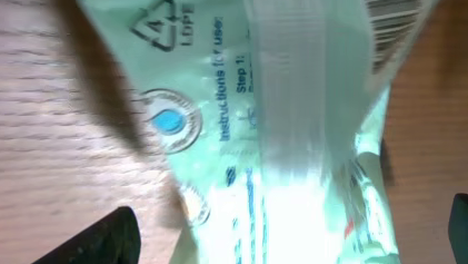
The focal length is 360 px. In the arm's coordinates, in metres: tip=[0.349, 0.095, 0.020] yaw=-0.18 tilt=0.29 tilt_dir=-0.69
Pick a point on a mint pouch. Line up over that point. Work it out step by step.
Mint pouch: pixel (258, 1)
Spot straight below the gripper: (285, 232)
Offset right in the picture ~ -0.005 m
Offset up in the picture ~ 0.062 m
Picture right, in the arm's axes = (cos(yaw), sin(yaw)) = (cos(-0.18), sin(-0.18)) = (0.984, -0.179)
Picture up, in the arm's axes = (-sin(yaw), cos(yaw)) = (0.179, 0.984)
Move = offset right * picture right + offset up * picture up = -0.005 * (0.984, -0.179) + 0.062 * (0.179, 0.984) = (0.006, 0.062) m
Target = tip + move = (0.349, 0.095) + (0.006, 0.062) = (0.355, 0.157) m
Distance to move = sqrt(0.006**2 + 0.062**2) = 0.062 m
Lined up before the move (within 0.02 m)? 0.062 >= 0.02, so no
